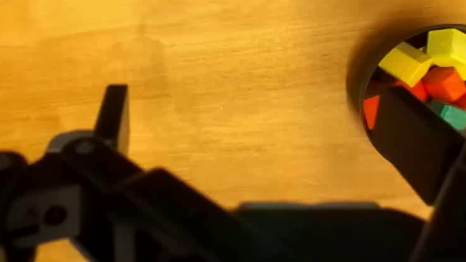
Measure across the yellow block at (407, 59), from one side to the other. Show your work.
Actual size ≈ 4.0 cm
Opposite edges: (396, 78), (415, 48)
Size in the image = sqrt((415 - 396)^2 + (78 - 48)^2) = 36 px
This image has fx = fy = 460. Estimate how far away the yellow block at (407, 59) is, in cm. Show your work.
Distance = focal length * actual size / size in the image = 460 * 4.0 / 36 = 51.1 cm
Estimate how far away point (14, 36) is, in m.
0.584
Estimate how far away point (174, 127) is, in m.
0.595
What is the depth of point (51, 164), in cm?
11.4
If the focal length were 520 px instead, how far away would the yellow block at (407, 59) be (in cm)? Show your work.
Distance = focal length * actual size / size in the image = 520 * 4.0 / 36 = 57.8 cm
